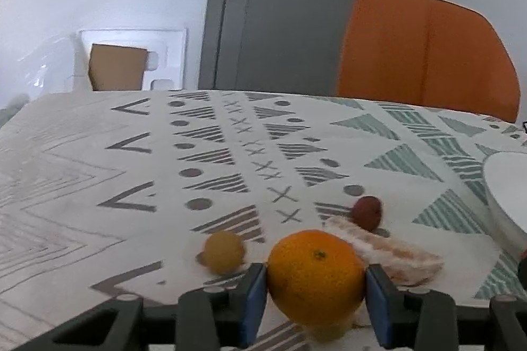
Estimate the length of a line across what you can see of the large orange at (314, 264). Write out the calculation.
Real size ≈ 3.8 cm
Opposite edges: (313, 230), (317, 325)
Size in the image = √((317 − 313)² + (325 − 230)²) = 95 px
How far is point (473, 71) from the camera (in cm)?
84.1
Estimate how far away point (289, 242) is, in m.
0.15
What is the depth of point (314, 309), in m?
0.14
